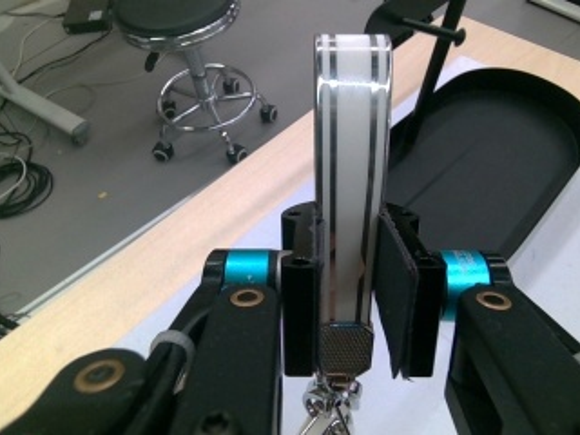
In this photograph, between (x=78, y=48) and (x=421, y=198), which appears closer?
(x=421, y=198)

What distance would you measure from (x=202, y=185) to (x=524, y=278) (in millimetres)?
1020

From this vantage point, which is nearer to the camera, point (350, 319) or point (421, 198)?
point (350, 319)

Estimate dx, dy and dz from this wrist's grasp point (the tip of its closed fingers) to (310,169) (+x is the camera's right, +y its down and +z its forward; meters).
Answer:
(0.008, -0.058, 0.304)

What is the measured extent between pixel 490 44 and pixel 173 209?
92.0cm

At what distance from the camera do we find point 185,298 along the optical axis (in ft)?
1.066

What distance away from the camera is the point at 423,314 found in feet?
0.256

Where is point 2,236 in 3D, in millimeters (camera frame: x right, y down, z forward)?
(-824, 55, 1163)

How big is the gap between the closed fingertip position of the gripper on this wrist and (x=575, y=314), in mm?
282

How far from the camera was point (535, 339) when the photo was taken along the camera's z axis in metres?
0.059

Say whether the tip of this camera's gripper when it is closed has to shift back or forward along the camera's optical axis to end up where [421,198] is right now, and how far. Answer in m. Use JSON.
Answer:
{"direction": "forward", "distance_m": 0.250}

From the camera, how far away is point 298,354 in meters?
0.085

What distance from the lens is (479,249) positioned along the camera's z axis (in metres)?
0.329

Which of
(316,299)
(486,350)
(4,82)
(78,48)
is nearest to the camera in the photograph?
(486,350)

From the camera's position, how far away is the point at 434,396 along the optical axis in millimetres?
269

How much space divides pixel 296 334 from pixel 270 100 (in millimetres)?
1409

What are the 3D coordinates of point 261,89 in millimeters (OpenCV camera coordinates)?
(-102, -472, 1459)

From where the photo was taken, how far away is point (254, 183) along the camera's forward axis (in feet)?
1.353

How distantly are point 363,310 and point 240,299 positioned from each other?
0.042 metres

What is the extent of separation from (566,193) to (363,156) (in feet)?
1.194

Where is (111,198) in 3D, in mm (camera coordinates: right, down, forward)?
(-537, -57, 1212)

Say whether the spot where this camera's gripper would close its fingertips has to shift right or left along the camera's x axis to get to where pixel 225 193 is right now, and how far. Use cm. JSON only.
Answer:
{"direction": "left", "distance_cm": 8.0}

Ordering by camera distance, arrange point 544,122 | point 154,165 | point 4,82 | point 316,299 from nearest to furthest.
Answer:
point 316,299, point 544,122, point 154,165, point 4,82

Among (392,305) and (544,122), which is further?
(544,122)

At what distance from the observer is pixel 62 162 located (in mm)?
1312

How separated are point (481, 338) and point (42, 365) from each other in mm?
360

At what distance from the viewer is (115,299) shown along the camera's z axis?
349mm
